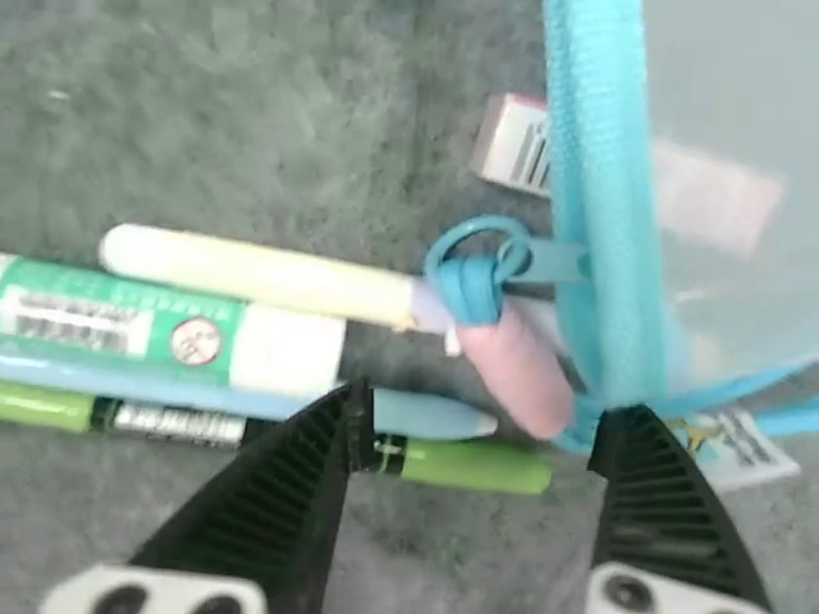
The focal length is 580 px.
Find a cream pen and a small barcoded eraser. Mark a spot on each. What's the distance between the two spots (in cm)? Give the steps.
Cream pen: at (257, 275), depth ≈ 12.1 cm
Small barcoded eraser: at (517, 141), depth ≈ 11.4 cm
Offset in the image plane ≈ 5.9 cm
Depth offset = 12.1 - 11.4 = 0.7 cm
Total distance = sqrt(offset in the image plane^2 + depth offset^2) = sqrt(5.9^2 + 0.7^2) = 5.9 cm
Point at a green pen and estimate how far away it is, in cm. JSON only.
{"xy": [460, 464], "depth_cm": 15.4}
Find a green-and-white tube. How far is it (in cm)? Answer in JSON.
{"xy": [166, 338], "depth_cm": 11.9}
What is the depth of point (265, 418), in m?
0.14
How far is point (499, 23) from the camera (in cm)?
11.5
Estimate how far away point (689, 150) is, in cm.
12.6
